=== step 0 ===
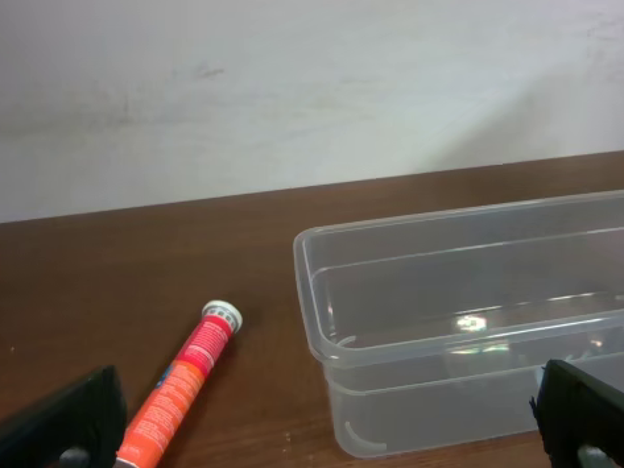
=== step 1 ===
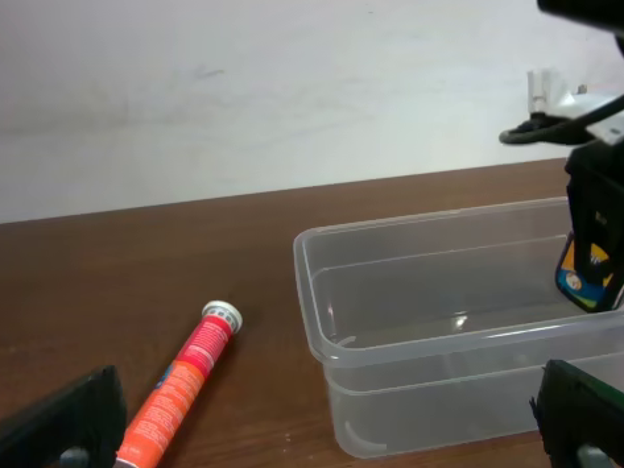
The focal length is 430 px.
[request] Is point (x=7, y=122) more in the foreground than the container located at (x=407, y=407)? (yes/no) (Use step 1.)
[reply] No.
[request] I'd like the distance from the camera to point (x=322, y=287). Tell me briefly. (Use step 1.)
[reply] The range from the camera to point (x=322, y=287) is 32.8 centimeters.
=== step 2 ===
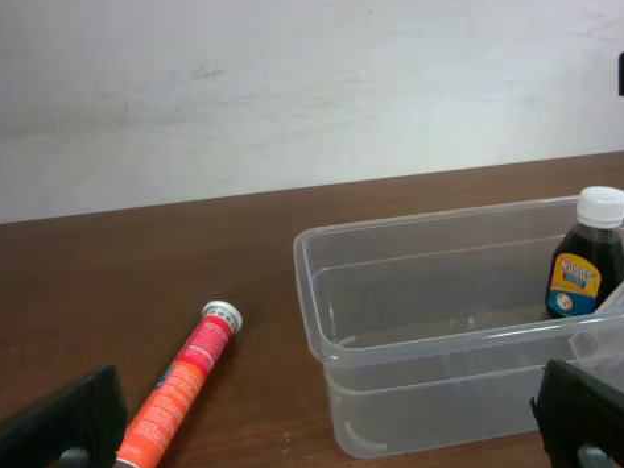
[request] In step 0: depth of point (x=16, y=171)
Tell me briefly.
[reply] Point (x=16, y=171) has a depth from the camera of 58.7 centimeters.
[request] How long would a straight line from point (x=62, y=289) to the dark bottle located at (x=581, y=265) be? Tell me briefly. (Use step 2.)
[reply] Point (x=62, y=289) and the dark bottle located at (x=581, y=265) are 48.5 centimeters apart.
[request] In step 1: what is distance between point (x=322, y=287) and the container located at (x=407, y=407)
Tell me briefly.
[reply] As the crow flies, point (x=322, y=287) to the container located at (x=407, y=407) is 11.7 centimeters.
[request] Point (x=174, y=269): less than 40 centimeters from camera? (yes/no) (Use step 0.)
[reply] No.
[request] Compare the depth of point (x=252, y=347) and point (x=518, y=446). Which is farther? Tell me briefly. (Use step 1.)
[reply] Of point (x=252, y=347) and point (x=518, y=446), the more distant from the viewpoint is point (x=252, y=347).
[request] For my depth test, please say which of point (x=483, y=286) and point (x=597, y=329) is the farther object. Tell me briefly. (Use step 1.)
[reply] Looking at point (x=483, y=286) and point (x=597, y=329), the one further back is point (x=483, y=286).
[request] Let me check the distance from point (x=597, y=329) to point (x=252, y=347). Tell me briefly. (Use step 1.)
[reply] The vector from point (x=597, y=329) to point (x=252, y=347) has a length of 24.7 centimeters.
